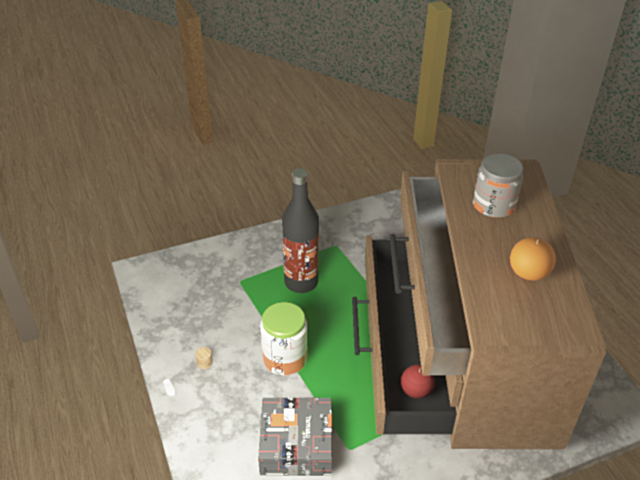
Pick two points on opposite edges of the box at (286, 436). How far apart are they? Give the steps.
Actual size ~ 12.2 cm
Endpoints: (260, 436), (330, 436)
Apparent size = 330 - 260 = 70 px
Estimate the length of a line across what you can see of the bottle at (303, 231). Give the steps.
Actual size ~ 7.4 cm
Endpoints: (282, 231), (318, 231)
Apparent size = 318 - 282 = 36 px
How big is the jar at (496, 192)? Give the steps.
Actual size ~ 11.6 cm
Endpoints: (492, 216), (504, 154)
Apparent size = sqrt((504 - 492)**2 + (216 - 154)**2) = 63 px
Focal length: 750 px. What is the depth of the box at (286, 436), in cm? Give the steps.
Distance from the camera = focal length * actual size / apparent size = 750 * 12.2 / 70 = 130.7 cm
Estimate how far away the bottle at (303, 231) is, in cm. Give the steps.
Distance from the camera = focal length * actual size / apparent size = 750 * 7.4 / 36 = 154.2 cm
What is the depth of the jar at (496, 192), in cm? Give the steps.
Distance from the camera = focal length * actual size / apparent size = 750 * 11.6 / 63 = 138.1 cm
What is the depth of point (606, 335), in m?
2.778
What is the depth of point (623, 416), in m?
1.409
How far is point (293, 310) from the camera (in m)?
1.430
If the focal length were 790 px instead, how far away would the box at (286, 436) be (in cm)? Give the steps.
Distance from the camera = focal length * actual size / apparent size = 790 * 12.2 / 70 = 137.7 cm
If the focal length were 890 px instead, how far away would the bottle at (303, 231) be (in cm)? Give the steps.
Distance from the camera = focal length * actual size / apparent size = 890 * 7.4 / 36 = 182.9 cm
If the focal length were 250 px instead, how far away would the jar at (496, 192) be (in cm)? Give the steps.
Distance from the camera = focal length * actual size / apparent size = 250 * 11.6 / 63 = 46.0 cm
